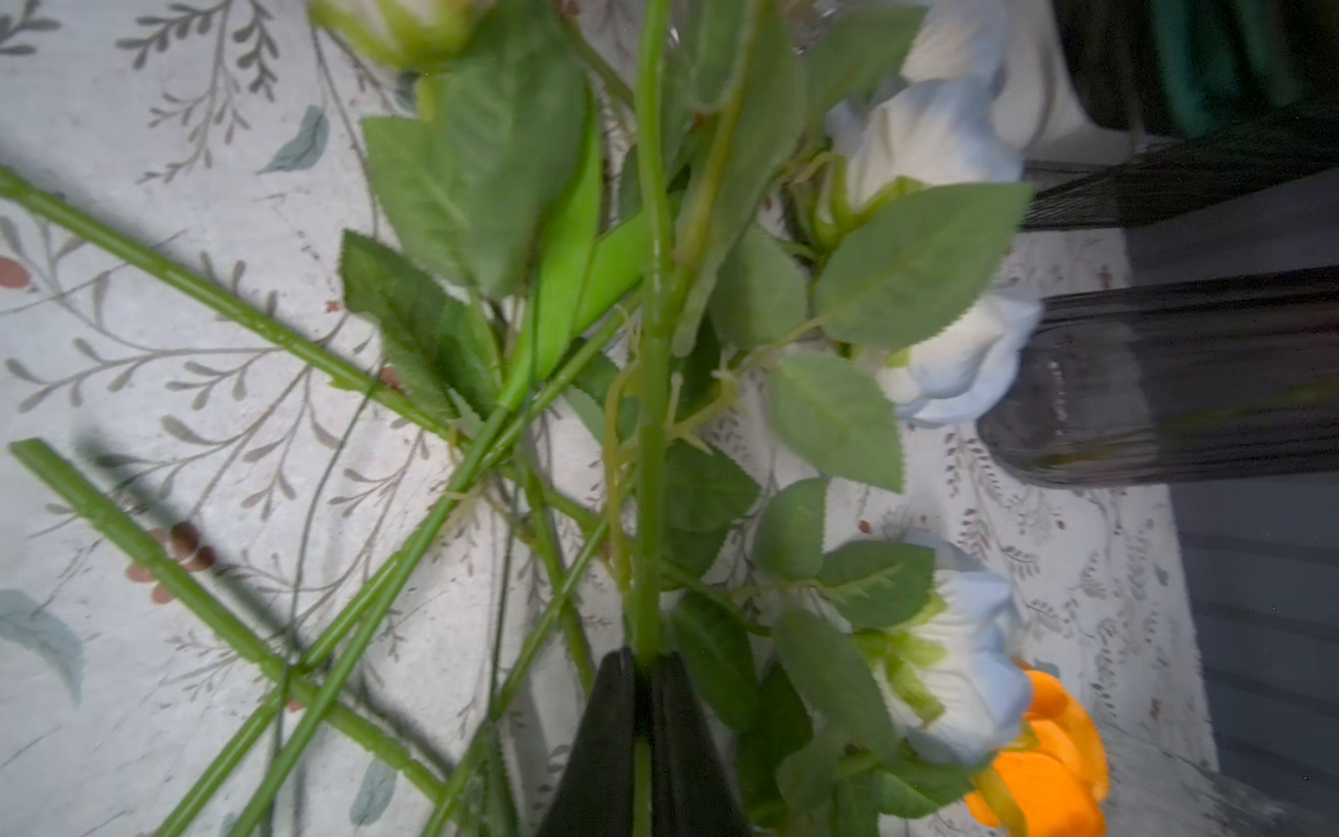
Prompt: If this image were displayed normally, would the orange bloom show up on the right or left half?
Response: right

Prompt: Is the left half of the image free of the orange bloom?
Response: yes

